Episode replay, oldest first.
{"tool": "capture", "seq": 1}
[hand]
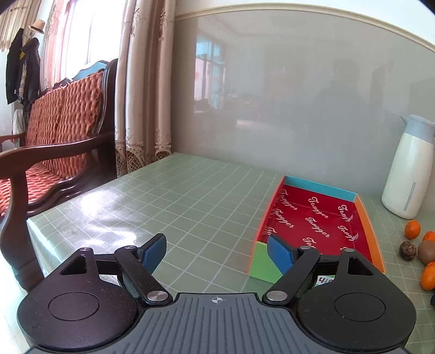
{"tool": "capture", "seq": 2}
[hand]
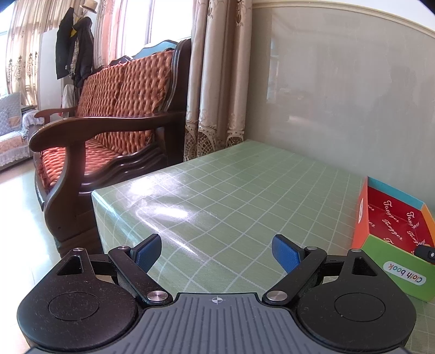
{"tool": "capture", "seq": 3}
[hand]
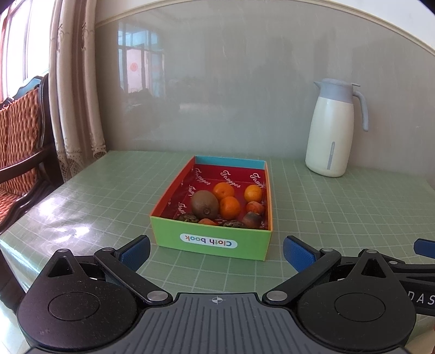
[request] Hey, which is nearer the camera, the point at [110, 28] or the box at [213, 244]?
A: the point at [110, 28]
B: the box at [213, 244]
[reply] B
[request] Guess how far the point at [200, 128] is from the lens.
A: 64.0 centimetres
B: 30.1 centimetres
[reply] A
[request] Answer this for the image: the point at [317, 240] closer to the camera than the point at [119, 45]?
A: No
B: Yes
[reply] B
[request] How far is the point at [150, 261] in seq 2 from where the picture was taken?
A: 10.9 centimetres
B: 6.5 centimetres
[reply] A
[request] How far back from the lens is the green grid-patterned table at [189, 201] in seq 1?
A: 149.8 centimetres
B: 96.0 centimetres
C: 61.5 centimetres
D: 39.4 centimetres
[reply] D
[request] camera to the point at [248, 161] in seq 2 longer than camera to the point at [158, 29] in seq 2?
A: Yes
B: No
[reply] B
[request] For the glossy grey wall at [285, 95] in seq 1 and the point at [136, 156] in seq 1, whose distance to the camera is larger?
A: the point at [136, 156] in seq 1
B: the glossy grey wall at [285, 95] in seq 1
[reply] A
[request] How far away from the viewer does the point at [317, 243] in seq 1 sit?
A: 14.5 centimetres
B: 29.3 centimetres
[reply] B
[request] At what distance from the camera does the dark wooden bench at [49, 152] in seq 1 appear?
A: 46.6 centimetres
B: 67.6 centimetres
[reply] A
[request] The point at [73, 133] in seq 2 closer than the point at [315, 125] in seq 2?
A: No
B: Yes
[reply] B
